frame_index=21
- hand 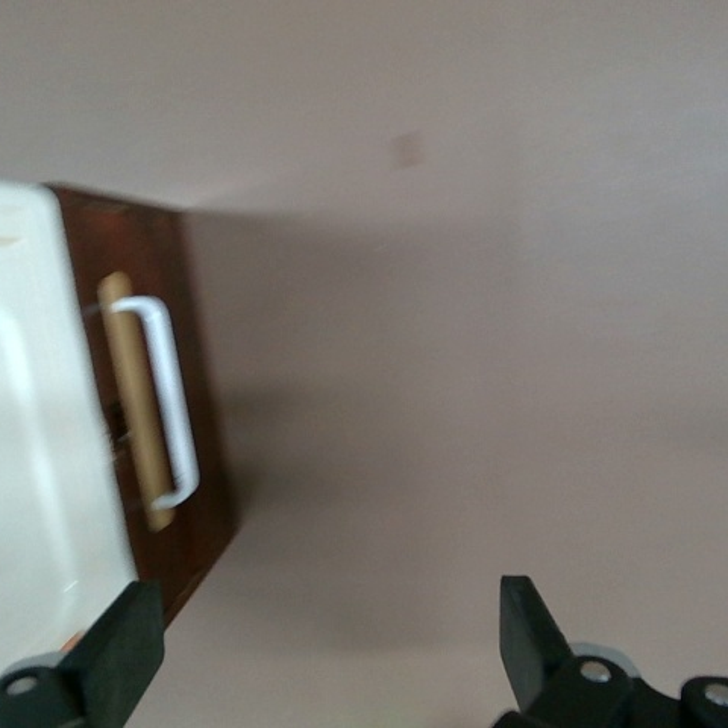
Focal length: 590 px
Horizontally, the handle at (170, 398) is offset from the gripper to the left.
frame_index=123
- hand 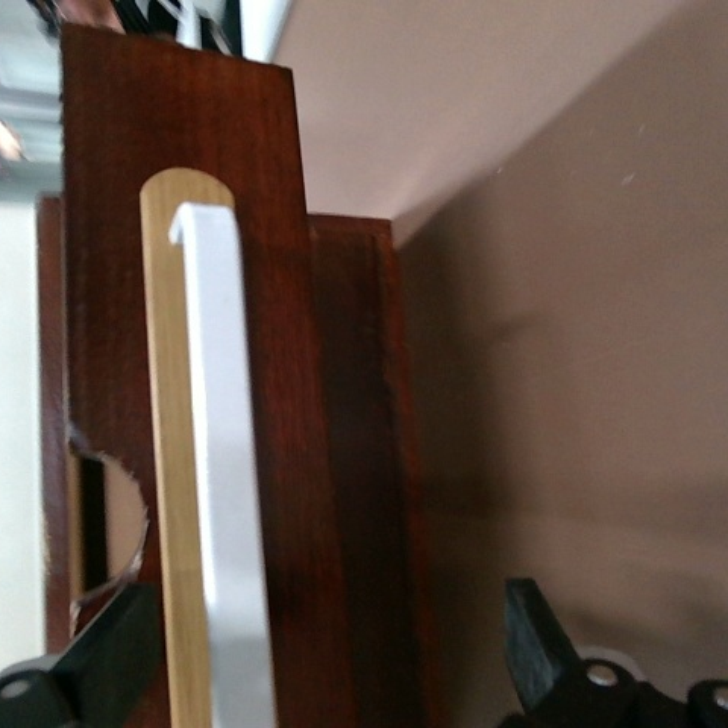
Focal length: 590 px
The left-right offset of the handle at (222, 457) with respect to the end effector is 2.5 centimeters to the left.
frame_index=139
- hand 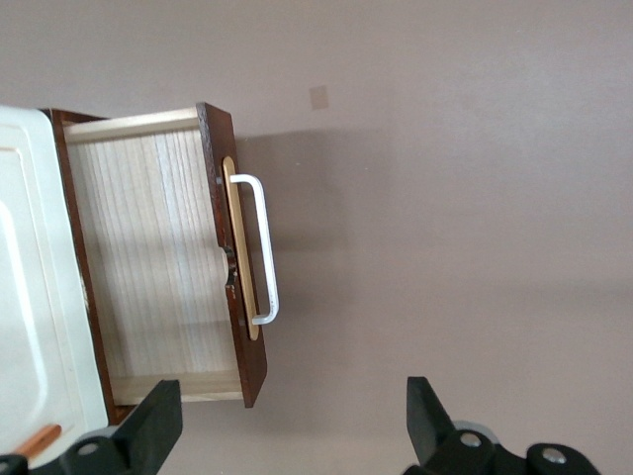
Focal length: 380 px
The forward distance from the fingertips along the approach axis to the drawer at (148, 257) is 29.0 centimeters.
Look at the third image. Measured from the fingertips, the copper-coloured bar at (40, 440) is 32.4 centimeters away.
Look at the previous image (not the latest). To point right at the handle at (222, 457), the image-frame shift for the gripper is up.
